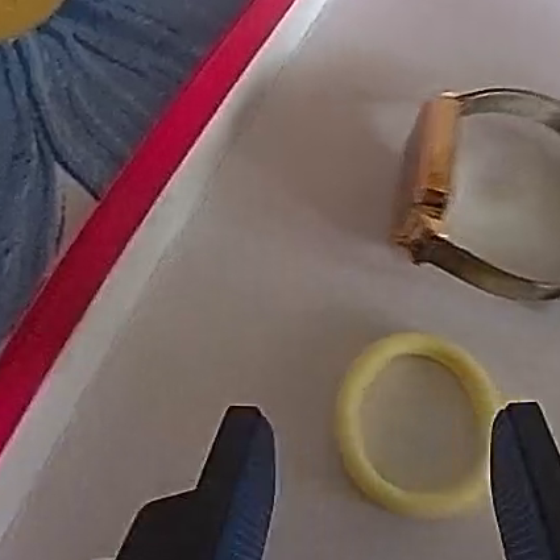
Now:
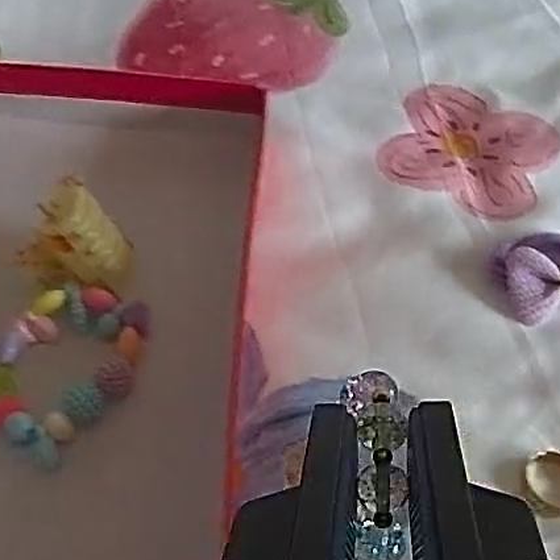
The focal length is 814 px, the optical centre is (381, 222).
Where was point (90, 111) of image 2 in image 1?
out of view
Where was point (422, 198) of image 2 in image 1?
out of view
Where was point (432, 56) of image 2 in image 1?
out of view
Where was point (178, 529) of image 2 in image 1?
out of view
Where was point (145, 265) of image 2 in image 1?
out of view
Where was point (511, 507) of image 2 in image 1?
on the gripper
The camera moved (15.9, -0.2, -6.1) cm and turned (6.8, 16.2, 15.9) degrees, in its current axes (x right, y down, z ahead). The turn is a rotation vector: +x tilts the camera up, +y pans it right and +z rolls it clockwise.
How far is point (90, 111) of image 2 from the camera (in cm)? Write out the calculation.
Same point in image 1: out of view, so can't triangulate
Depth ≈ 32.9 cm
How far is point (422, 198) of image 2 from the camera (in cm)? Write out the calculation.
Same point in image 1: out of view, so can't triangulate
Depth ≈ 33.8 cm
